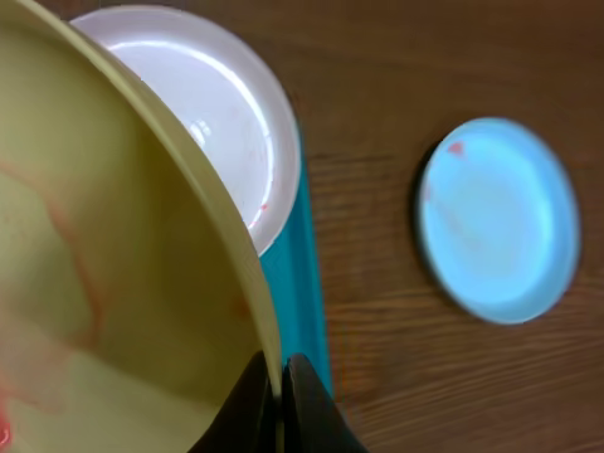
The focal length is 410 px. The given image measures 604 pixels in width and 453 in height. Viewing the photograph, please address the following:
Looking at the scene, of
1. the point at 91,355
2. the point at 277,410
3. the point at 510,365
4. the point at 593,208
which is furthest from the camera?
the point at 593,208

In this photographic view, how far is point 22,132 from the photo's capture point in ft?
0.339

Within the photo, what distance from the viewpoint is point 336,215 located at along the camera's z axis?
334 millimetres

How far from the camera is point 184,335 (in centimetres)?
10.6

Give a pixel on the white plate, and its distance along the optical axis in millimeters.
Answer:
(220, 115), 287 millimeters

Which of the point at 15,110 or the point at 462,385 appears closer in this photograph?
the point at 15,110

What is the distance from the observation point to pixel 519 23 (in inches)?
17.79

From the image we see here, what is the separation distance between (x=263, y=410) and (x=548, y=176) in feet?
1.436

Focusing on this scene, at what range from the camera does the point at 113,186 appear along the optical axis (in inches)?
3.92

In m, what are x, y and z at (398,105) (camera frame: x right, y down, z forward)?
(0.086, -0.110, 0.373)

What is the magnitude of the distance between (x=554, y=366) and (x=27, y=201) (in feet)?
1.509

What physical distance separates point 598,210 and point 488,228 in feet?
0.546

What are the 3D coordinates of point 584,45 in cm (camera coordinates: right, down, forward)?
(32.8, -21.1, 49.1)

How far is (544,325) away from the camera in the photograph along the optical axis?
40.9 centimetres

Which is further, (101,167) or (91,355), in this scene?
(91,355)

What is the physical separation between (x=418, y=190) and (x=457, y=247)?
0.207 feet

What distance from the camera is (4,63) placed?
99 mm

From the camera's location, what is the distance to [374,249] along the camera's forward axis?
34.4cm
